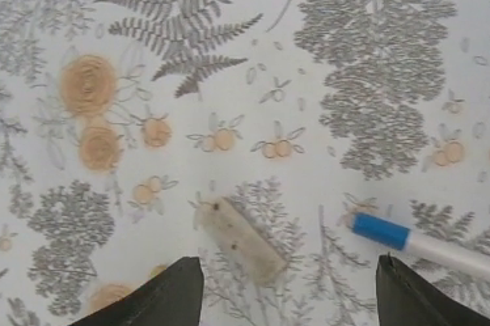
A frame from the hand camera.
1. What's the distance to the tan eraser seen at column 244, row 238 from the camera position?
The camera is 29.1 centimeters from the tan eraser seen at column 244, row 238.
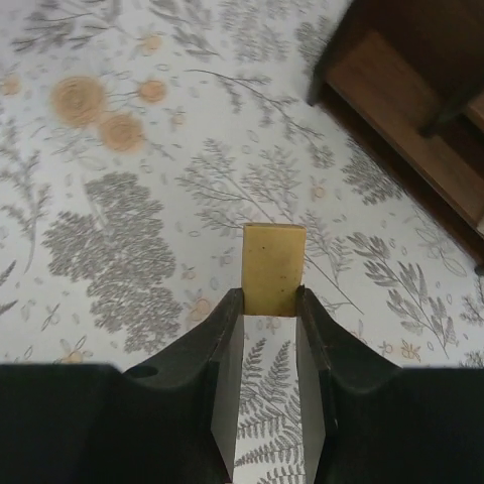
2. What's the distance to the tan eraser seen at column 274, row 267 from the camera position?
The camera is 14.2 centimeters from the tan eraser seen at column 274, row 267.
